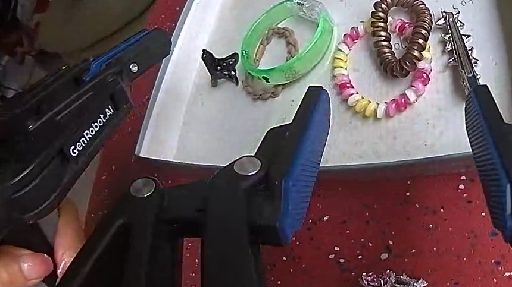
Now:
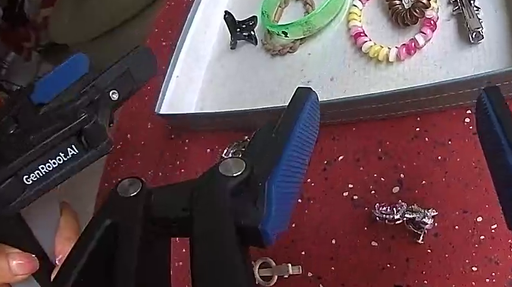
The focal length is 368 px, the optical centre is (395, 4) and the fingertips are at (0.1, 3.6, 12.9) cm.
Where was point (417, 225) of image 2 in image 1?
out of view
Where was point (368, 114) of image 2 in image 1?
[354, 174]
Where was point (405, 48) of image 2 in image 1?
[394, 104]
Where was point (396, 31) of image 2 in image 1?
[385, 82]
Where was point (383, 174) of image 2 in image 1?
[371, 240]
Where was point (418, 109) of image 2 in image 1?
[408, 173]
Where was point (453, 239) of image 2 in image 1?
out of view
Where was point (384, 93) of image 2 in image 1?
[371, 153]
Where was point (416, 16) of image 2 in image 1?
[406, 69]
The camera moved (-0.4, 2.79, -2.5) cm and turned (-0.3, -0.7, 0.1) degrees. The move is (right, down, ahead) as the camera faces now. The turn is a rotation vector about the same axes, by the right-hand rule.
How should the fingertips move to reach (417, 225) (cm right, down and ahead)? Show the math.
Match in image 1: out of view, so can't triangulate
Estimated depth ≈ 16.0 cm
Right of the camera ≈ 1.1 cm
Down from the camera ≈ 11.1 cm
Offset = (right, down, depth) − fingertips = (1.1, 11.1, 16.0) − (0.1, 3.6, 12.9) = (1.0, 7.5, 3.1) cm
Would closing now pinch that exact spot? no
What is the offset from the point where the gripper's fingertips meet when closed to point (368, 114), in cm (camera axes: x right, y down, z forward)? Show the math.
Match in image 1: (354, 174)
Lens distortion: too large to triangulate
Estimated depth ≈ 20.4 cm
Right of the camera ≈ -1.6 cm
Down from the camera ≈ 6.3 cm
Offset = (right, down, depth) − fingertips = (-1.6, 6.3, 20.4) − (0.1, 3.6, 12.9) = (-1.7, 2.7, 7.5) cm
Would closing now pinch that exact spot? no
